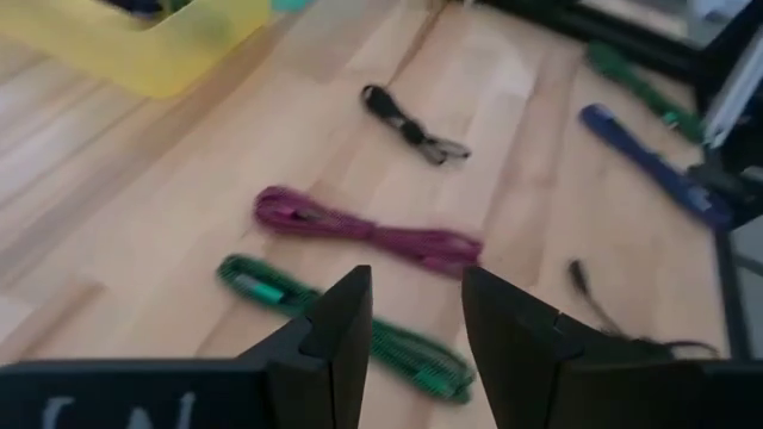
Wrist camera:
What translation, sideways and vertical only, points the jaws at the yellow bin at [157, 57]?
18.0 centimetres to the left and 7.1 centimetres up
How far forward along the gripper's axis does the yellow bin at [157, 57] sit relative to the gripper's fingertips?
21.2 centimetres
